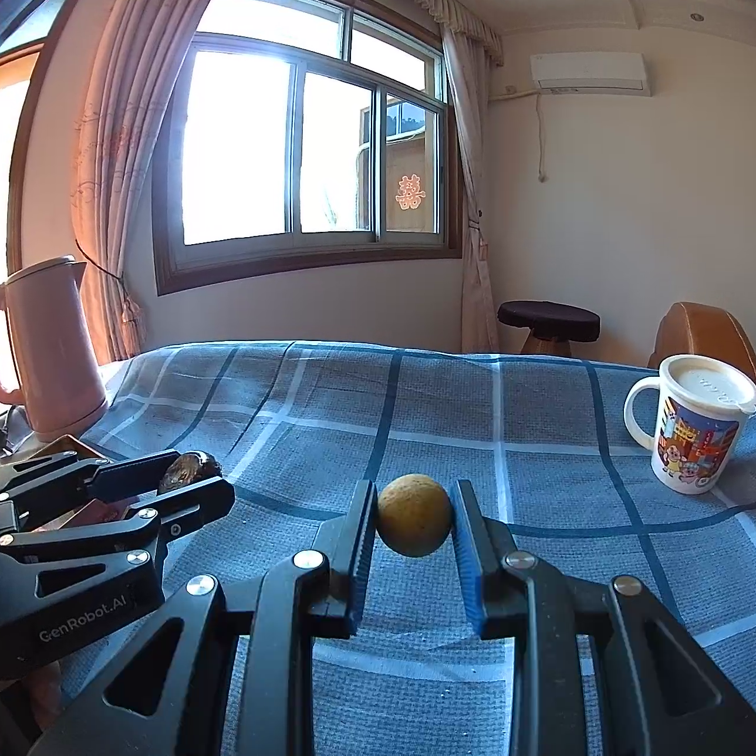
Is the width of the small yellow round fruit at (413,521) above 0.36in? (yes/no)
Yes
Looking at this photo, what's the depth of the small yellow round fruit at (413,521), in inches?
4.1in
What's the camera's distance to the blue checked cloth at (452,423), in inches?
13.1in
